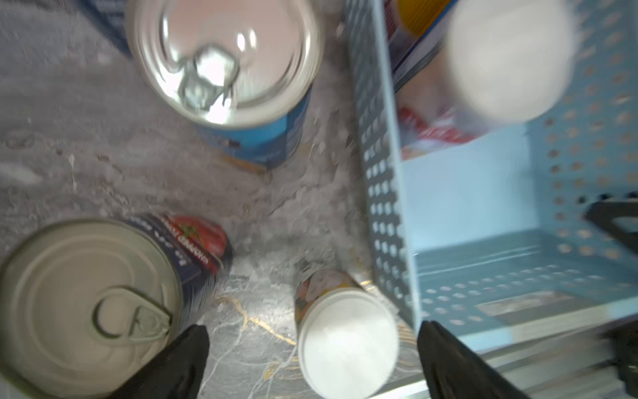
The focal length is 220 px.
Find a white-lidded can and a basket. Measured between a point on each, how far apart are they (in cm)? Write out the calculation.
White-lidded can: pixel (346, 326), depth ≈ 13.8 cm
Basket: pixel (492, 259), depth ≈ 23.4 cm
Offset across the image ≈ 16.9 cm
Depth offset = 23.4 - 13.8 = 9.6 cm
Total distance = √(offset across the image² + depth offset²) = √(16.9² + 9.6²) = 19.4 cm
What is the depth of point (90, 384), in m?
0.096
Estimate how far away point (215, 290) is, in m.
0.154
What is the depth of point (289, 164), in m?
0.213
